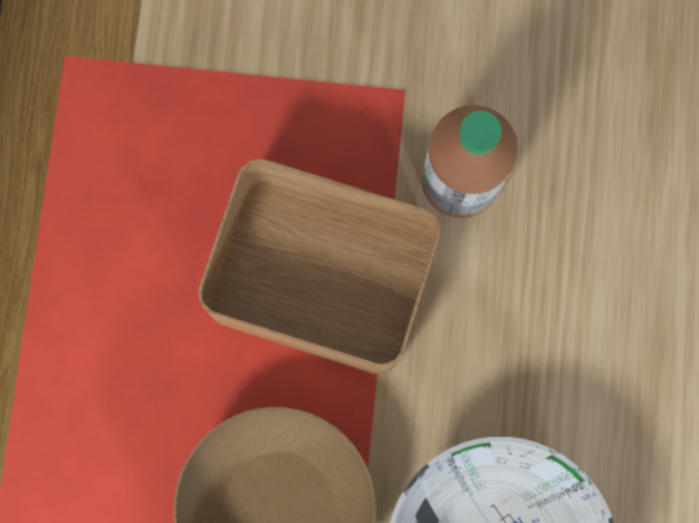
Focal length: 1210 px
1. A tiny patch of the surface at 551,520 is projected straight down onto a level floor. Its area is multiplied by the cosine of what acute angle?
Approx. 54 deg.
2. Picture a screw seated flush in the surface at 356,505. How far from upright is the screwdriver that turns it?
Approx. 50 deg.
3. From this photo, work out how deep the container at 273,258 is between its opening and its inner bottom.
Approx. 0.068 metres.
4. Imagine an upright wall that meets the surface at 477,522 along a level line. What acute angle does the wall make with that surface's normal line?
Approx. 0 deg.
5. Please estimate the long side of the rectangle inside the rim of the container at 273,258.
Approx. 0.163 metres.
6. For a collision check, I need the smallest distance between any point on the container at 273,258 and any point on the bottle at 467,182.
Approx. 0.020 metres.
